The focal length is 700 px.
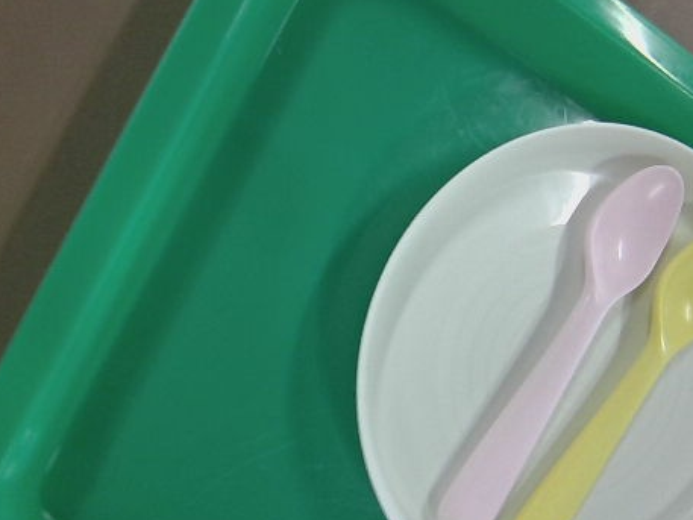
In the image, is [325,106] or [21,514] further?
[325,106]

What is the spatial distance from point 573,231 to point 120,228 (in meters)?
0.157

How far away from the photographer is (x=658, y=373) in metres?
0.266

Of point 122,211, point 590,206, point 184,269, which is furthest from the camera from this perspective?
point 590,206

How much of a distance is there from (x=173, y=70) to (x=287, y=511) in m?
0.151

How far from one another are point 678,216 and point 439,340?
10.4cm

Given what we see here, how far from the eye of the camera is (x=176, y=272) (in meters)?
0.232

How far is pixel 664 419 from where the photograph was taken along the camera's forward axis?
0.272 metres

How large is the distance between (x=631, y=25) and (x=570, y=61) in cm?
2.3

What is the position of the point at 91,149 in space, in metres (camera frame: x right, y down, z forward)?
(-0.082, -0.035, 0.227)

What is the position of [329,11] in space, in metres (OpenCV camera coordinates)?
(-0.006, -0.085, 0.242)

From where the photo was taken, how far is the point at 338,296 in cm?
24.7

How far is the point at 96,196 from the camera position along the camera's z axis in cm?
20.5

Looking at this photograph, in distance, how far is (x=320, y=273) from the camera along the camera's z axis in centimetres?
24.5

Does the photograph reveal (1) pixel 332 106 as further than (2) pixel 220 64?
Yes

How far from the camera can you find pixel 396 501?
0.238m

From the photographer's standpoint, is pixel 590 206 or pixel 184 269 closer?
pixel 184 269

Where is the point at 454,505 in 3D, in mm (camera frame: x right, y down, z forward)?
(38, 88, 248)

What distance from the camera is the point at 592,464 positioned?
0.852 feet

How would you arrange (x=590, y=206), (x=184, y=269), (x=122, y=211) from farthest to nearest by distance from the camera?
(x=590, y=206) > (x=184, y=269) > (x=122, y=211)

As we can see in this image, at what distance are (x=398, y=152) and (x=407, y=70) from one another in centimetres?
2.9

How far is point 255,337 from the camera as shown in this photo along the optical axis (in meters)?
0.239

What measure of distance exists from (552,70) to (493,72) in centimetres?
2.2
